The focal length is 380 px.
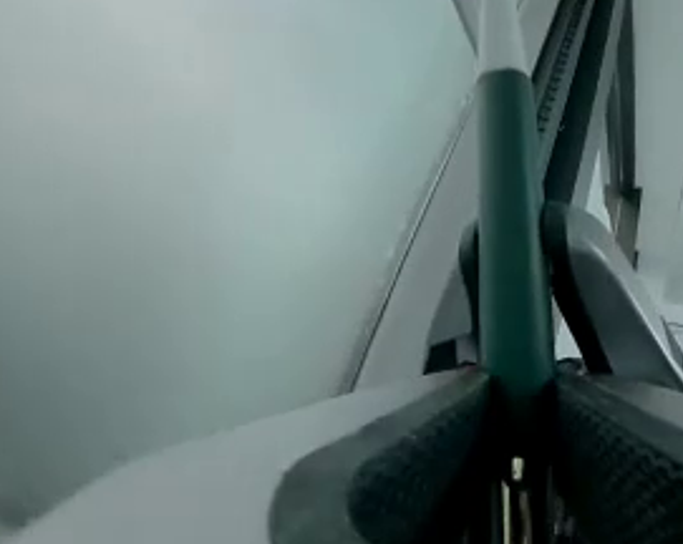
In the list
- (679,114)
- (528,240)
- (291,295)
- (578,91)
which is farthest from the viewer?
(679,114)

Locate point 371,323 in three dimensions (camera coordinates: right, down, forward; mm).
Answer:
(23, 41, 316)

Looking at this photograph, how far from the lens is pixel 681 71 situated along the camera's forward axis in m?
0.92

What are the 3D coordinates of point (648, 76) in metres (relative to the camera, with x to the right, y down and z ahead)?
(1.159, -0.768, 1.022)

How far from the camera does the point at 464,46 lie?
32.4 cm

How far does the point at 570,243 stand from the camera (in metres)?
0.09

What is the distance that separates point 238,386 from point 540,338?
197mm

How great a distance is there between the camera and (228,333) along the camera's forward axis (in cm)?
23.7

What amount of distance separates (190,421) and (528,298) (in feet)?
0.66

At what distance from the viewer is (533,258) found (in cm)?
9.9

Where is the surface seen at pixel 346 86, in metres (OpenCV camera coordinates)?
(-0.003, -0.125, 0.251)

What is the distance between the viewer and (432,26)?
28.8 cm

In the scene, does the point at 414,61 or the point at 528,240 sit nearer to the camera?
the point at 528,240

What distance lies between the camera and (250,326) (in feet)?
0.81

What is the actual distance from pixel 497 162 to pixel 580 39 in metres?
0.40

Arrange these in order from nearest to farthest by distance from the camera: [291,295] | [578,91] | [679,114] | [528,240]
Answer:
[528,240] → [291,295] → [578,91] → [679,114]

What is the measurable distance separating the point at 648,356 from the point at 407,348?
0.21 metres

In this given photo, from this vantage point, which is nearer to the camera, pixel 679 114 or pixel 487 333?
pixel 487 333

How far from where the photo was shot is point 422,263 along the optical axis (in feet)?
1.03

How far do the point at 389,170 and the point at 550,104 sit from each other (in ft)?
0.58

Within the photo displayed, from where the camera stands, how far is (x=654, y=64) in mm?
966

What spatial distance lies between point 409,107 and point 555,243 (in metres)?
0.24

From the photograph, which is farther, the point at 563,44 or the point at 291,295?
the point at 563,44
